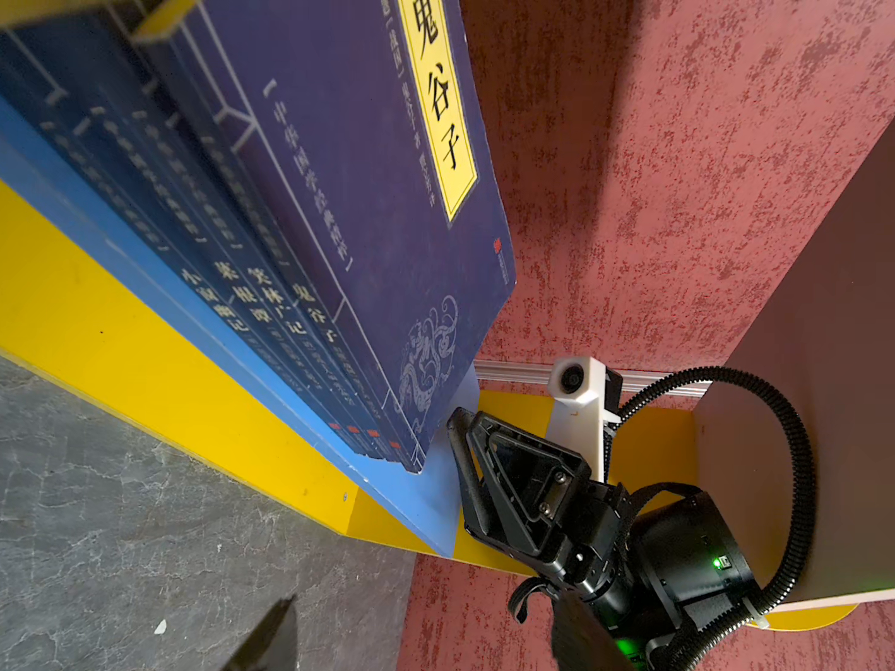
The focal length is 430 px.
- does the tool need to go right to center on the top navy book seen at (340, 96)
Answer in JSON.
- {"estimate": false}
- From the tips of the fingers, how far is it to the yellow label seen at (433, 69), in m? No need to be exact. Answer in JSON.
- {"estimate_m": 0.15}
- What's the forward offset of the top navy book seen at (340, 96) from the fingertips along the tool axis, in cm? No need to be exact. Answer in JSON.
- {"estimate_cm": 6}
